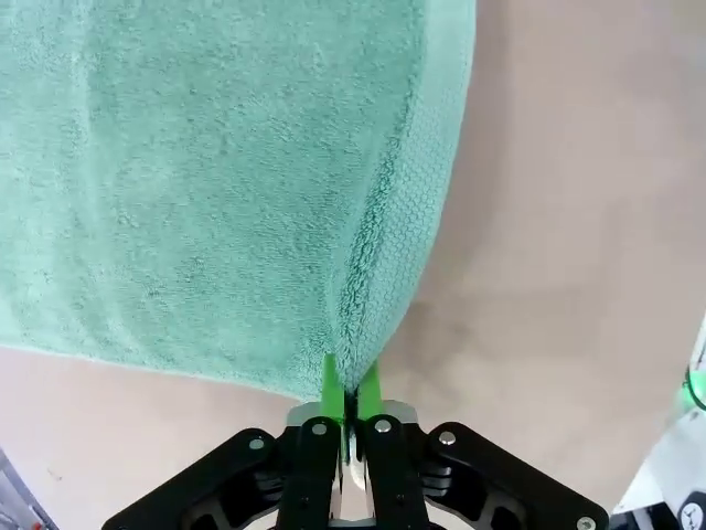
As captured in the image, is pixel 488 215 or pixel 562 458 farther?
pixel 562 458

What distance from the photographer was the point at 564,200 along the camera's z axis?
147 millimetres

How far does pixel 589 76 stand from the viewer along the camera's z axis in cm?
12.7

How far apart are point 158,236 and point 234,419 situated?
108mm

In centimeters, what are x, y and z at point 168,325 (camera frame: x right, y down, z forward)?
(-9.4, 2.7, 18.9)

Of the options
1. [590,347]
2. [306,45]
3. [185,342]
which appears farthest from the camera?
[185,342]

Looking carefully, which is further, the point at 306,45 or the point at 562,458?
the point at 562,458

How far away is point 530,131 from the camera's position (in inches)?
5.50

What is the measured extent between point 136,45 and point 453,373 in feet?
0.695

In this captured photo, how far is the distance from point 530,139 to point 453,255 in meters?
0.057

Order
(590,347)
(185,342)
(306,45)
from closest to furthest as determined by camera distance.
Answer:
1. (306,45)
2. (590,347)
3. (185,342)

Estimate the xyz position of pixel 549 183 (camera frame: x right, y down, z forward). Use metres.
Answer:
(0.080, -0.036, 0.146)

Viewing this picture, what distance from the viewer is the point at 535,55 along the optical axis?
12.8 centimetres

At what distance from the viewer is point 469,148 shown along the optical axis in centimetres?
14.5

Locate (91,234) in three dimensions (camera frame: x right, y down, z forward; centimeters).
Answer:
(-13.4, -1.9, 17.6)

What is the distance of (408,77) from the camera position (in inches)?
5.37

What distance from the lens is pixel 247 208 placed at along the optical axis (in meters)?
0.163

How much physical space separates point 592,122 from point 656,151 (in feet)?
0.121

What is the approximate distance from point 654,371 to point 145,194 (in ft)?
0.913

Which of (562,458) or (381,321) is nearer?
(381,321)

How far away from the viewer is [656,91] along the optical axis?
12.3 cm

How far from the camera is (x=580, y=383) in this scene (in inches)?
7.00

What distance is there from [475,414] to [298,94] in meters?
0.171
